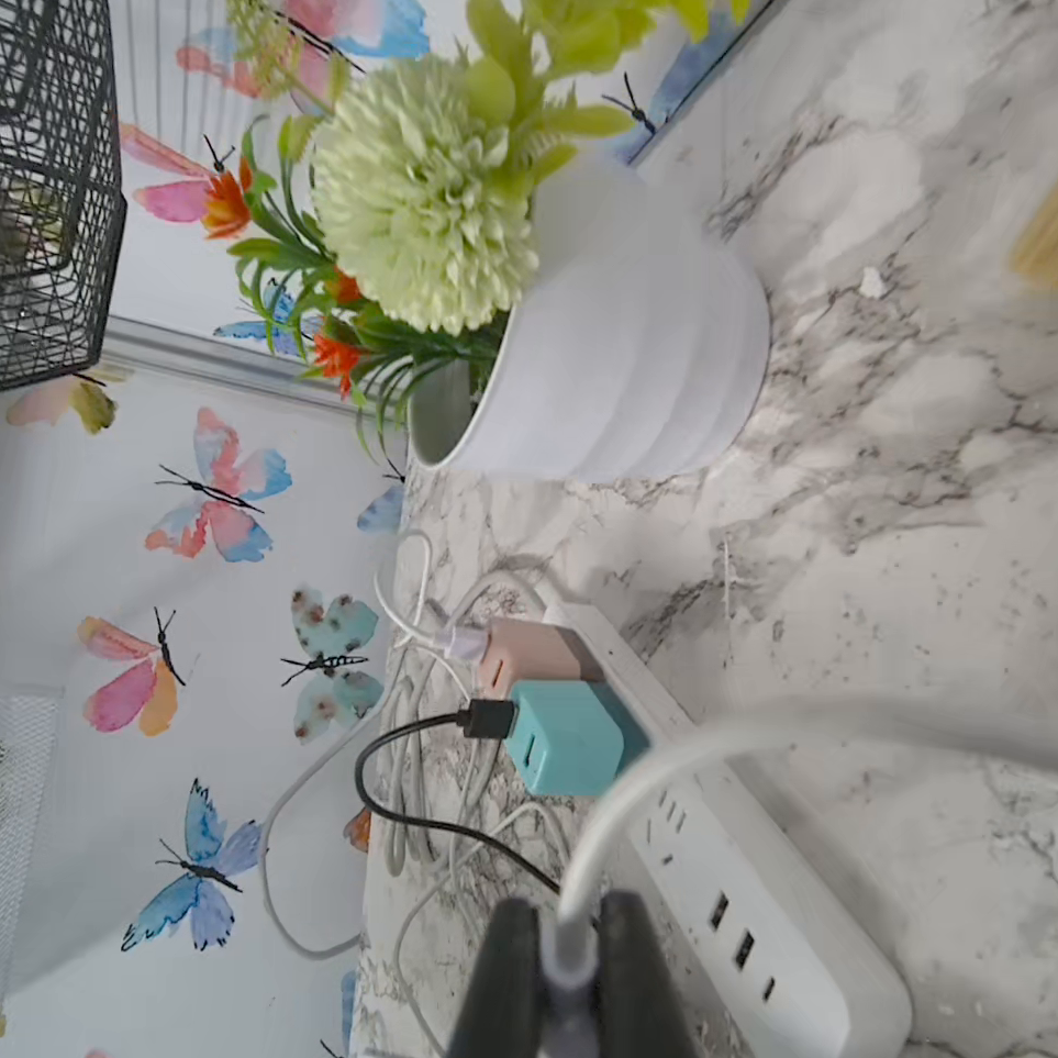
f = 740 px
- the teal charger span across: 53 millimetres.
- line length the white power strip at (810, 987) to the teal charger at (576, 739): 103 millimetres.
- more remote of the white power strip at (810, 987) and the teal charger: The teal charger.
